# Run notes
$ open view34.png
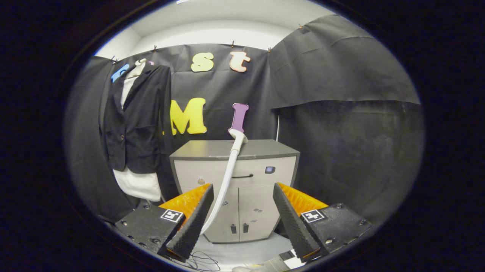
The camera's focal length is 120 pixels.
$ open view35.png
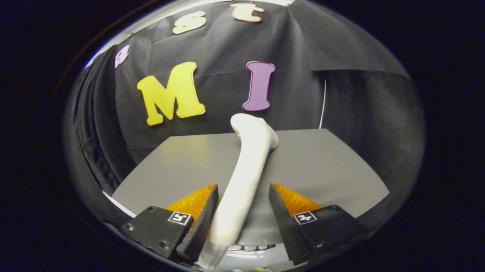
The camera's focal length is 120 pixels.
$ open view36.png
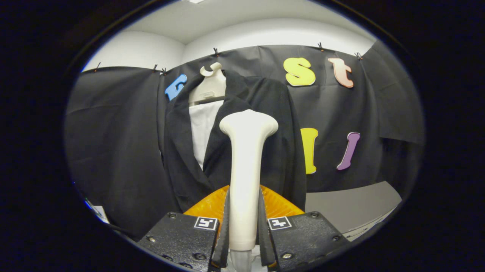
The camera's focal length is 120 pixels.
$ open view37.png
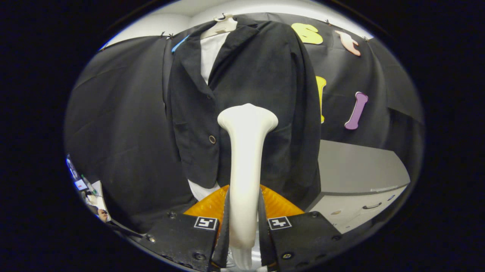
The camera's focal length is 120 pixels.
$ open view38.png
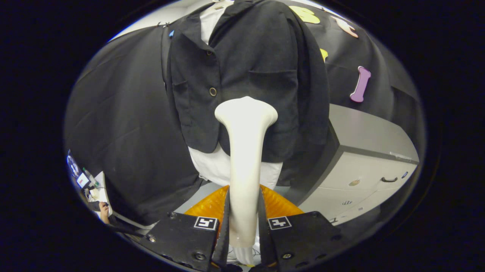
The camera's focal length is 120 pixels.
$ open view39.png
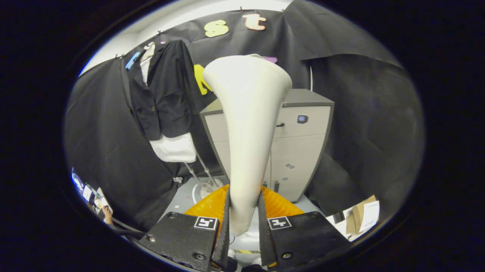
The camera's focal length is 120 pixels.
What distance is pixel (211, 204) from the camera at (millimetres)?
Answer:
92 mm
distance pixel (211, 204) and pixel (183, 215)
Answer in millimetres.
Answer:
35 mm
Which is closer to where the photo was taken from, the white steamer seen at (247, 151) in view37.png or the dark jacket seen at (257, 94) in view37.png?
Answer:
the white steamer
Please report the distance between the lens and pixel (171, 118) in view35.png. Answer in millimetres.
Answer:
518 mm
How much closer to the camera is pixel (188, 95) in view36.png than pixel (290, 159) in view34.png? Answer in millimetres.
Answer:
154 mm
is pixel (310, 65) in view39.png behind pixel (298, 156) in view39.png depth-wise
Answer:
yes
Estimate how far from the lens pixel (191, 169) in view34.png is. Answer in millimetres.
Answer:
408 mm
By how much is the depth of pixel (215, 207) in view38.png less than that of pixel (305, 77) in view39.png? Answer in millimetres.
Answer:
433 mm
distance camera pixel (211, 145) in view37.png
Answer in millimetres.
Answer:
298 mm
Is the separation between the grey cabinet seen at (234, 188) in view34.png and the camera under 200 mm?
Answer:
no
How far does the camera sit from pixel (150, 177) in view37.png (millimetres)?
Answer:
751 mm
